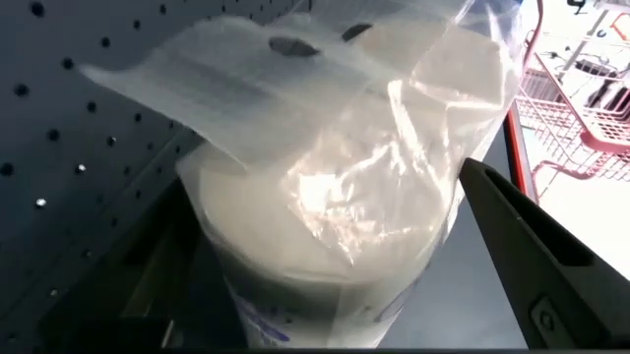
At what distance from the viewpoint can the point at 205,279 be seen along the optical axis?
236 millimetres

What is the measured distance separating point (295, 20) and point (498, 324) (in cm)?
39.8

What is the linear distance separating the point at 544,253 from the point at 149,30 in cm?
23.0

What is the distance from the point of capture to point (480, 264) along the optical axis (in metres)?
0.241

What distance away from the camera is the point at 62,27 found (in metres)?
0.152

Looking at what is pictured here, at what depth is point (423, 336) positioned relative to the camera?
0.688 feet

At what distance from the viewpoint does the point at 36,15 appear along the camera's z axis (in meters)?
0.141

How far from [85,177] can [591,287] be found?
22.3 centimetres

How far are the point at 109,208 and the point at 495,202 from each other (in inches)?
8.48

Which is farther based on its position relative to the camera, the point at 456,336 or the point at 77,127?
the point at 456,336

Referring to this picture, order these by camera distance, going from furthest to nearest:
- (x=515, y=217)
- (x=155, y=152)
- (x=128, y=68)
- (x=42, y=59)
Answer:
(x=155, y=152) > (x=128, y=68) > (x=42, y=59) > (x=515, y=217)

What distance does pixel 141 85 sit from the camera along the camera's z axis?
19.9cm

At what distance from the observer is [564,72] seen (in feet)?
7.090

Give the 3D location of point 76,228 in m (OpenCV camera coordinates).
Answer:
(-0.138, 0.026, 0.187)

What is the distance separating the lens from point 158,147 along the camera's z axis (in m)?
0.237

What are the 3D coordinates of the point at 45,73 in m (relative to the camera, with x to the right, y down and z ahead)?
(-0.124, -0.051, 0.149)

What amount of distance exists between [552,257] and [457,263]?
6.73 inches

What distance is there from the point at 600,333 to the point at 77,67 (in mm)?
221

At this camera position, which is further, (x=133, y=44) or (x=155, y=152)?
(x=155, y=152)

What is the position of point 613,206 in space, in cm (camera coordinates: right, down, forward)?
(140.7, 11.3, 152.2)

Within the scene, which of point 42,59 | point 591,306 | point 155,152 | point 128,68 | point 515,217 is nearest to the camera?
point 591,306

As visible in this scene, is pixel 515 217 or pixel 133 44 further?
pixel 133 44

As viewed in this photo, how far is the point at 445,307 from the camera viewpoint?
0.222 meters
